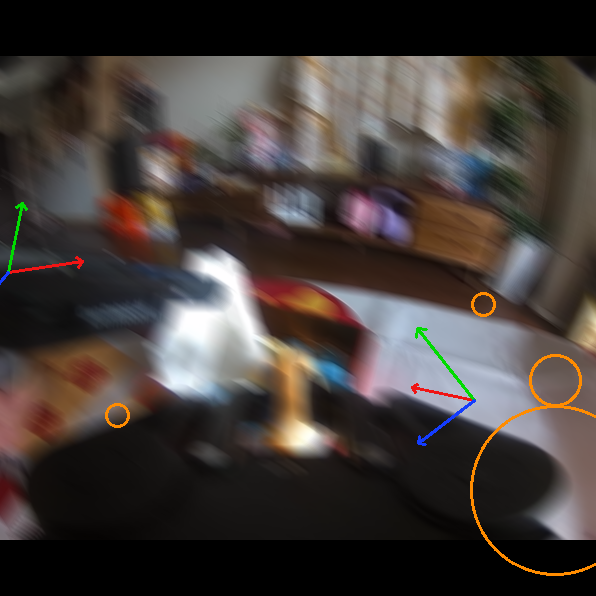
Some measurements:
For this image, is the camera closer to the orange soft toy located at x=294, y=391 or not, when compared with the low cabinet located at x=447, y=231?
Yes.
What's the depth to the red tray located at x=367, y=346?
Approximately 265 mm.
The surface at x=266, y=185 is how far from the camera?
Approximately 1580 mm.
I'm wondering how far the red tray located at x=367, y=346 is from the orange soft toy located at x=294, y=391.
Approximately 149 mm.
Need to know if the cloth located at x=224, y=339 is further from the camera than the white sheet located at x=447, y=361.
No.
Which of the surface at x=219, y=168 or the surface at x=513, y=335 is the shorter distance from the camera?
The surface at x=513, y=335.
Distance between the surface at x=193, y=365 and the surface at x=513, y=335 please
Approximately 459 mm.
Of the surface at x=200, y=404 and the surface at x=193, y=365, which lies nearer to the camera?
The surface at x=200, y=404.
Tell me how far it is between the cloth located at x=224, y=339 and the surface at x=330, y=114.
Approximately 1578 mm.
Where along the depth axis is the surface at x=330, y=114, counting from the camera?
Approximately 1267 mm.
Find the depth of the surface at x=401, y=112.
Approximately 1091 mm.
